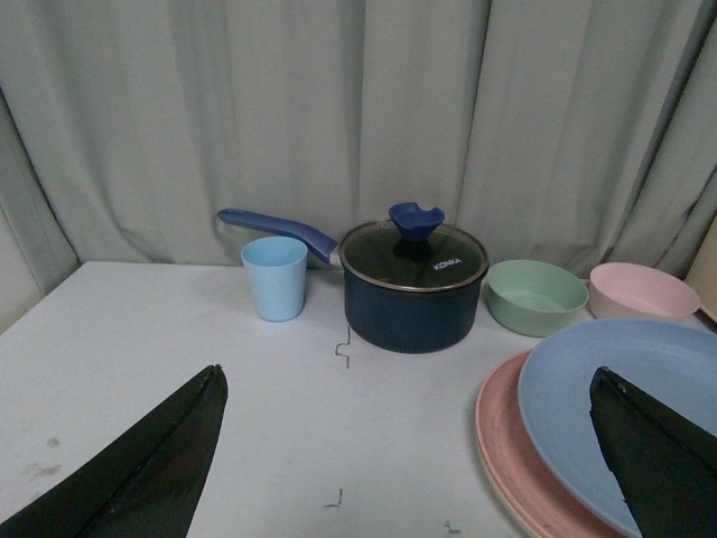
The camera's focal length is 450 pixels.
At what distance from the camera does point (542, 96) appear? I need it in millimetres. 484 mm
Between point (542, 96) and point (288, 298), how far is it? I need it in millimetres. 363 mm
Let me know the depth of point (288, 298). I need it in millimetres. 530 mm
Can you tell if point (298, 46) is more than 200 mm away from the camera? Yes
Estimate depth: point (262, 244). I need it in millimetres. 546 mm
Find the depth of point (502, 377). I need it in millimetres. 436 mm
